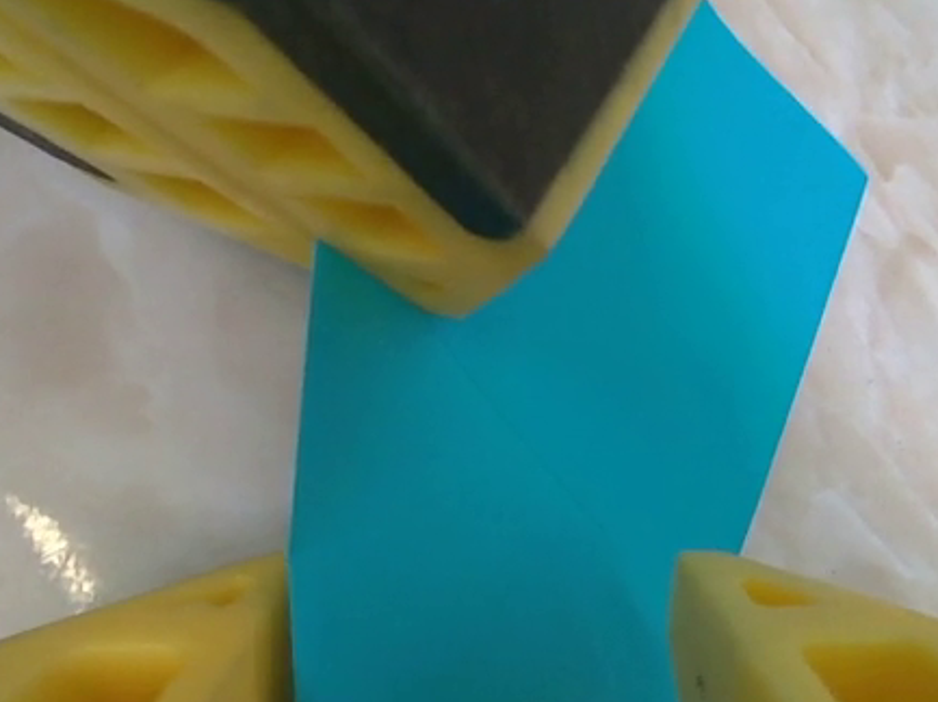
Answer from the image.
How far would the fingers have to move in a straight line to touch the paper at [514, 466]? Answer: approx. 1.9 cm
